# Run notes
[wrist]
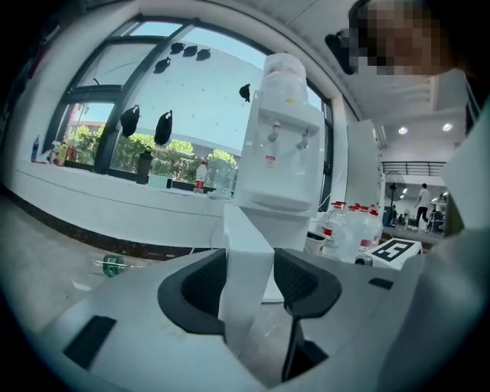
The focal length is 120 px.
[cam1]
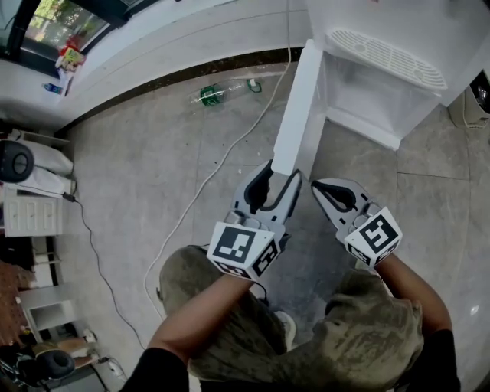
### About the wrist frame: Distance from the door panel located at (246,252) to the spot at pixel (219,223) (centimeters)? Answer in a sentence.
Between the spot at pixel (219,223) and the door panel located at (246,252), the distance is 56.4 cm.

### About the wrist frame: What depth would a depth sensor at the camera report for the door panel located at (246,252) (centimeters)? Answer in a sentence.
Seen from the camera, the door panel located at (246,252) lies at a depth of 8.9 cm.

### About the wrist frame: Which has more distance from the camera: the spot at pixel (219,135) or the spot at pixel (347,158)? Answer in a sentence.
Comparing the spot at pixel (347,158) with the spot at pixel (219,135), the object at greater depth is the spot at pixel (347,158).

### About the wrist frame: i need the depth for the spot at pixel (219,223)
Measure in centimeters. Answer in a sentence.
The spot at pixel (219,223) lies at roughly 62.0 cm from the camera.

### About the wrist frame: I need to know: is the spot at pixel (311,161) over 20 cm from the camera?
yes

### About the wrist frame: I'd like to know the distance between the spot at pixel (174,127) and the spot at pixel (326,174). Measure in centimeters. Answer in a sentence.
The distance separating the spot at pixel (174,127) and the spot at pixel (326,174) is roughly 208.4 cm.

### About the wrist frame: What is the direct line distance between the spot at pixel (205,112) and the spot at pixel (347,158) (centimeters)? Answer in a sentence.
As the crow flies, the spot at pixel (205,112) to the spot at pixel (347,158) is 194.2 cm.

